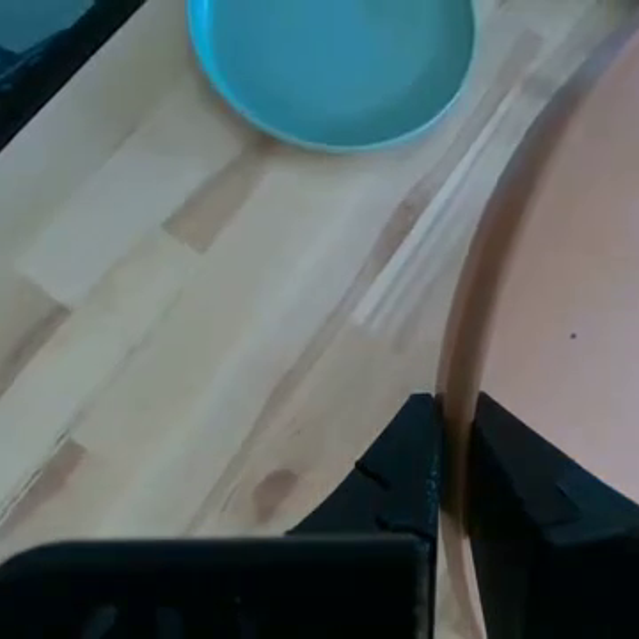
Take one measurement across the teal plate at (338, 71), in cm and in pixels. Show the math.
Physical span ≈ 16.7 cm
Opposite edges: (208, 75), (465, 75)
Span in pixels = 465 − 208 = 257 px
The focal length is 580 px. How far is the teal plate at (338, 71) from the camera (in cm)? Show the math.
Depth = focal length × physical span ÷ span in pixels = 580 × 16.7 ÷ 257 = 37.7 cm
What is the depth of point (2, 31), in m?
0.35
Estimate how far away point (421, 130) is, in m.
0.37
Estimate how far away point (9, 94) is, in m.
0.35
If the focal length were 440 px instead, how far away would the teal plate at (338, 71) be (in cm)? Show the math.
Depth = focal length × physical span ÷ span in pixels = 440 × 16.7 ÷ 257 = 28.6 cm
